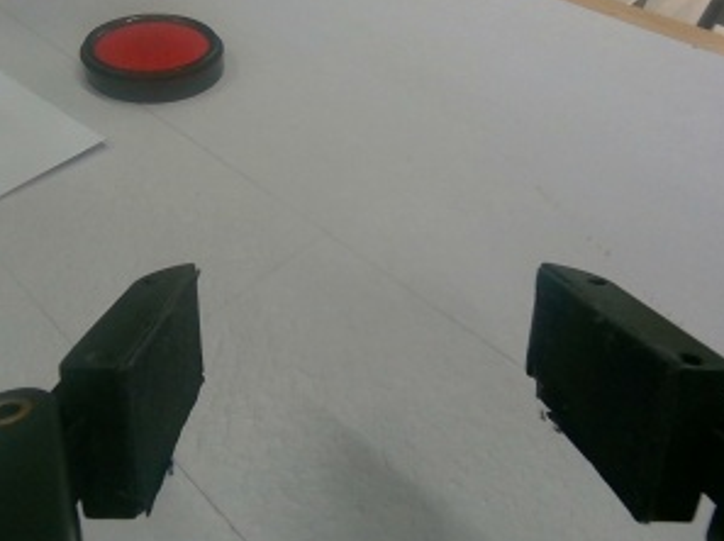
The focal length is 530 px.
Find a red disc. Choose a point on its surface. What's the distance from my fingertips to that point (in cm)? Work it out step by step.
Where the fingertips would meet: at (360, 300), depth ≈ 11.2 cm
Red disc: at (157, 45), depth ≈ 26.2 cm
Ahead = object depth - fingertip depth = 26.2 - 11.2 = 15.0 cm
Right of the fingertips ≈ -8.9 cm
Down from the fingertips ≈ -11.8 cm
Total distance = √(ahead² + right² + down²) = √(15.0² + (-8.9)² + (-11.8)²) = 21.1 cm
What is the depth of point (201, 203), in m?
0.204
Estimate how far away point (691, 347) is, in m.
0.069
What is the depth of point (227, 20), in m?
0.312
